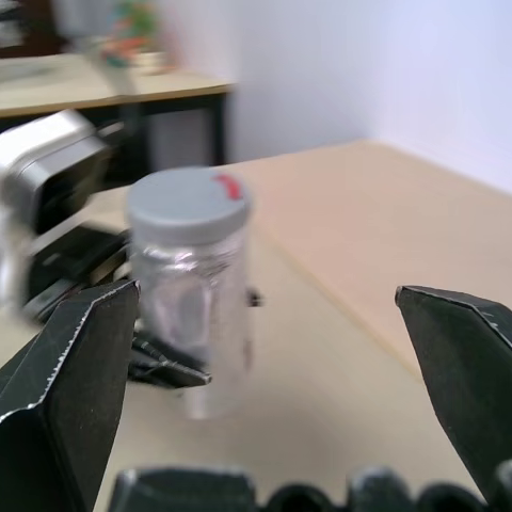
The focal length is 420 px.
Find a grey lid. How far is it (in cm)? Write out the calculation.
Location: (202, 218)
Edge pixels: (127, 209), (250, 203)
Apparent size = √((250 - 127)² + (209 - 203)²) = 123 px
Actual size ≈ 5.4 cm
Distance from the camera = focal length · actual size / apparent size = 420 · 5.4 / 123 = 18.4 cm
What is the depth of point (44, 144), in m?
0.180
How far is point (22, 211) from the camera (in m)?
0.183
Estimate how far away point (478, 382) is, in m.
0.073
